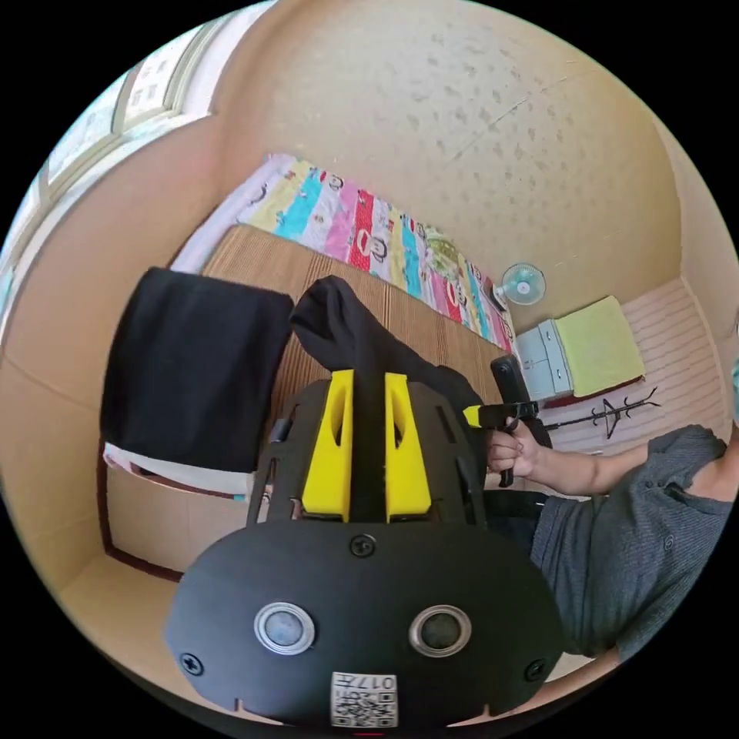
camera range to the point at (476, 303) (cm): 138
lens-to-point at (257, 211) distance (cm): 64
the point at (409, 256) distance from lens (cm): 110
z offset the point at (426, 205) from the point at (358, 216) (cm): 20
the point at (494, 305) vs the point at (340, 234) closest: point at (340, 234)
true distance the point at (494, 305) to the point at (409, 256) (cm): 92
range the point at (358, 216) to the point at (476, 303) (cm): 96
